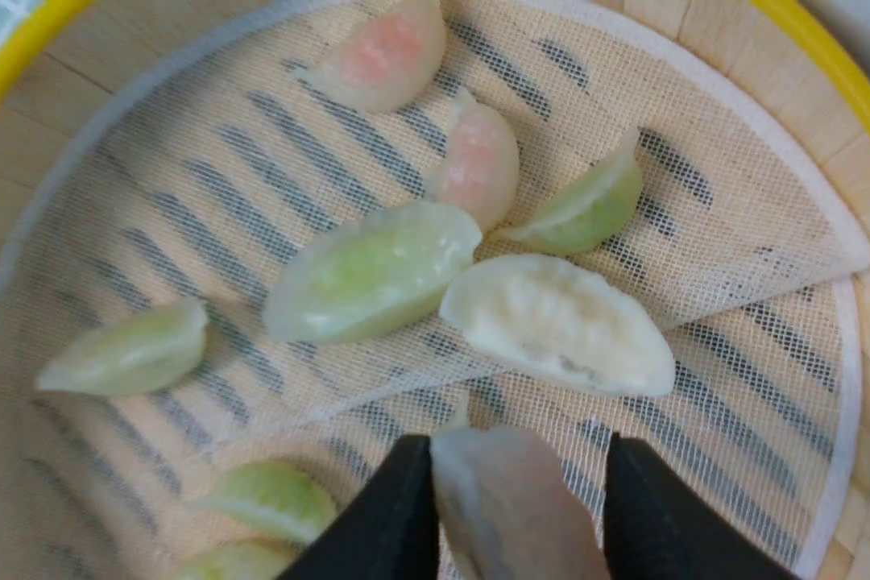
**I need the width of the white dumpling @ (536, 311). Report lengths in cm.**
Maybe 3.1 centimeters.

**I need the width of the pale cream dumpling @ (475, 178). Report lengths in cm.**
Maybe 2.0 centimeters.

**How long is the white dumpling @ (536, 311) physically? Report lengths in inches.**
2.4 inches, roughly.

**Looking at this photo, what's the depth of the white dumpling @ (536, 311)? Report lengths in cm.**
Close to 19.1 centimeters.

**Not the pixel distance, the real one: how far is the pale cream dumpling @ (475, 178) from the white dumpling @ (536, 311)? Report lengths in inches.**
Around 1.5 inches, point to point.

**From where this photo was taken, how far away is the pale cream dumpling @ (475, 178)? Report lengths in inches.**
7.3 inches or so.

